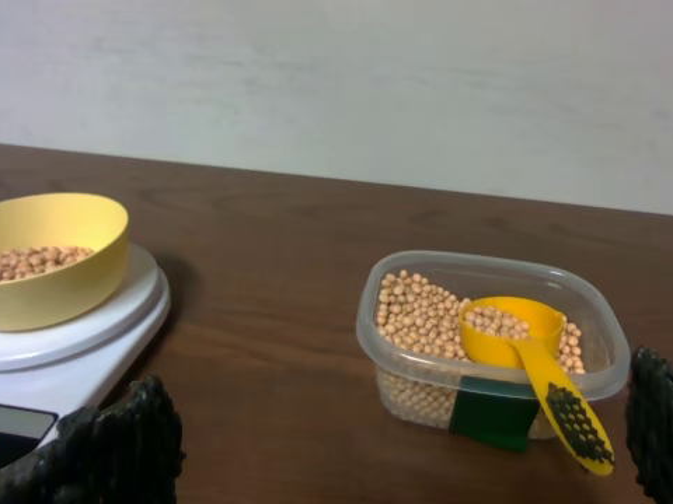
Report fingertip-to-bowl @ 59,219 range.
=> ~14.1 inches
Sideways, where's the scale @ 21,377 compared to the fingertips?
=> left: 8.7 inches
Do I correct left or right to get aligned with the yellow scoop?
=> right
What is the projected distance from the fingertips to the scale along the approach direction?
=> ~5.6 inches
How far does the hand need to go straight ahead to be even with the yellow scoop?
=> ~5.1 inches
